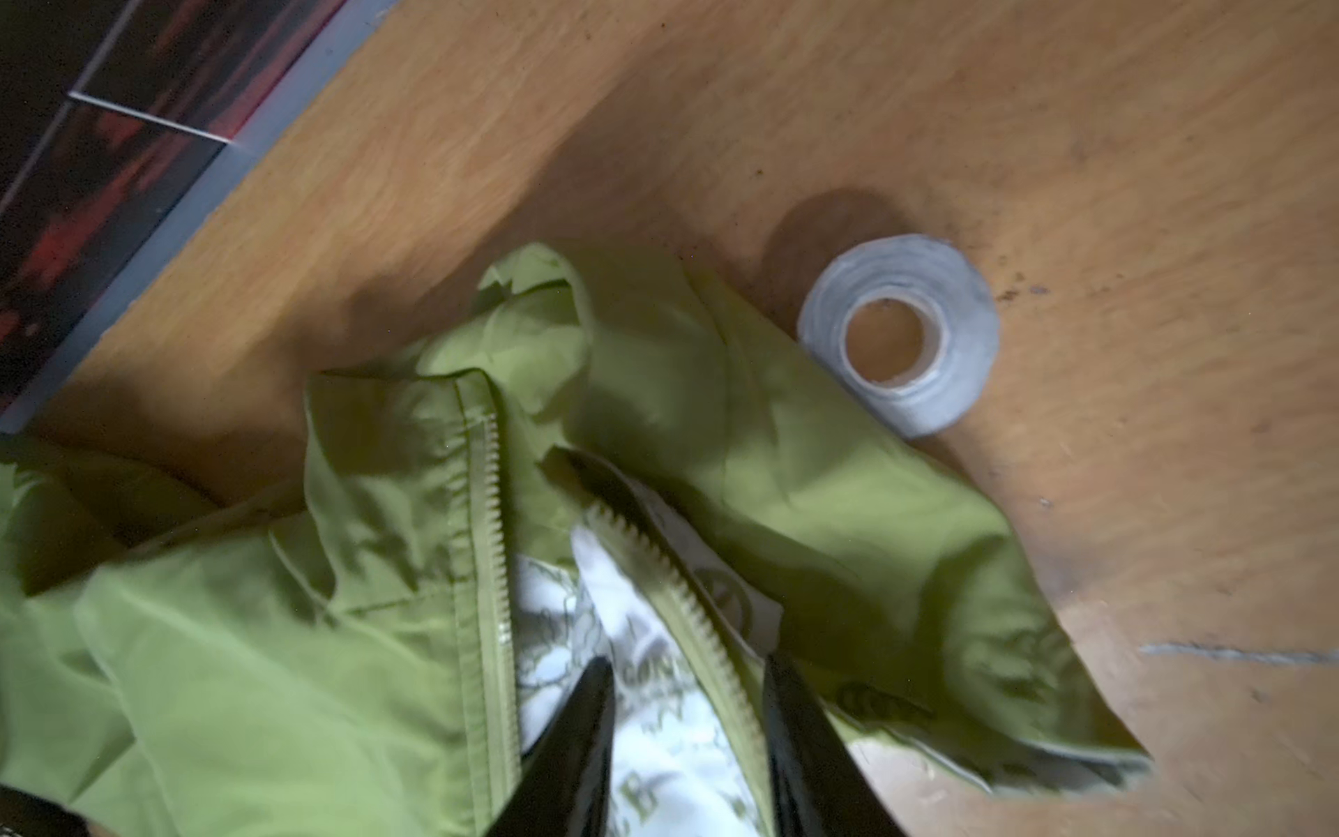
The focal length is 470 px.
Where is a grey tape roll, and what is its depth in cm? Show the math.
Location: (909, 268)
Edge pixels: (836, 258), (980, 393)
Apparent size = √((980 − 836)² + (393 − 258)²) = 197 px
Real size ≈ 5.3 cm
Distance = focal length × real size ÷ apparent size = 470 × 5.3 ÷ 197 = 12.6 cm
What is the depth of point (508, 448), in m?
0.164
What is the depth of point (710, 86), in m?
0.164
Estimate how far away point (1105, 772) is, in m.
0.122
